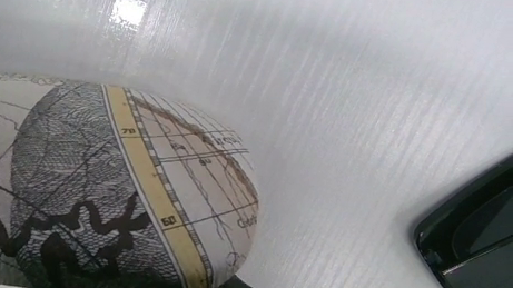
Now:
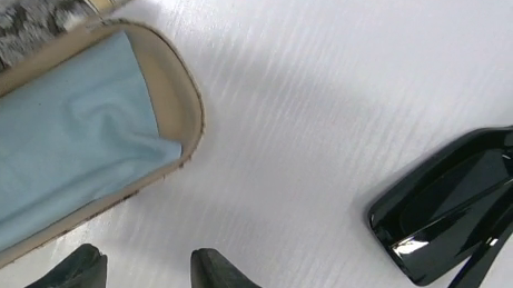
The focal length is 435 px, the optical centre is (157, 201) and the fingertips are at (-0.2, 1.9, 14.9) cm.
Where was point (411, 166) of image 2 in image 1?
[467, 177]
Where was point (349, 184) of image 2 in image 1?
[394, 196]
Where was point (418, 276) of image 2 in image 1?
out of view
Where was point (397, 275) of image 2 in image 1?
out of view
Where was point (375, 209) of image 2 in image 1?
[423, 227]
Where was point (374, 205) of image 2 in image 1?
[422, 222]
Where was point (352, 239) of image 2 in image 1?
[393, 257]
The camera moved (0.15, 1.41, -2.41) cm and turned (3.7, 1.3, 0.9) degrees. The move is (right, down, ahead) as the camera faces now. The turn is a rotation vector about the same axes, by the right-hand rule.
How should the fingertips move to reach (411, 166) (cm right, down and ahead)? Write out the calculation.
Same point in image 1: (467, 177)
Lens distortion: small
With the camera's turn undone = (467, 177) rotated by (-3.7, -1.3, -0.9) degrees = (452, 201)
Disparity in x = 452 - 411 = 41 px
Pixels from centre = 452 - 157 = 295 px
Depth = (focal length × move right - pixels from centre × move ahead) / disparity = (435 × 0.15 - 295 × (-2.41)) / 41 = (65.25 - (-710.95)) / 41 = 776.2 / 41 = 18.9 cm
Right of the camera ≈ 11.2 cm
Down from the camera ≈ -1.6 cm
From the fingertips = (right, down, depth) - fingertips = (11.2, -1.6, 18.9) - (-0.2, 1.9, 14.9) = (11.4, -3.5, 4.0) cm
Between the fingers? no
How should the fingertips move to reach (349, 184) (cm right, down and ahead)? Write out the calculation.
Same point in image 1: (394, 196)
Lens distortion: small
With the camera's turn undone = (394, 196) rotated by (-3.7, -1.3, -0.9) degrees = (382, 220)
Disparity in y = 220 - 184 = 36 px
Pixels from centre = 220 - 201 = 19 px
Depth = (focal length × move down - pixels from centre × move ahead) / disparity = (435 × 1.41 - 19 × (-2.41)) / 36 = (613.35 - (-45.79)) / 36 = 659.14 / 36 = 18.3 cm
Right of the camera = (x - centre x) × depth / focal length = (349 - 157) × 18.3 / 435 = 8.1 cm
Down from the camera = (y - centre y) × depth / focal length = (184 - 201) × 18.3 / 435 = -0.7 cm
From the fingertips = (right, down, depth) - fingertips = (8.1, -0.7, 18.3) - (-0.2, 1.9, 14.9) = (8.3, -2.6, 3.4) cm
Between the fingers? no
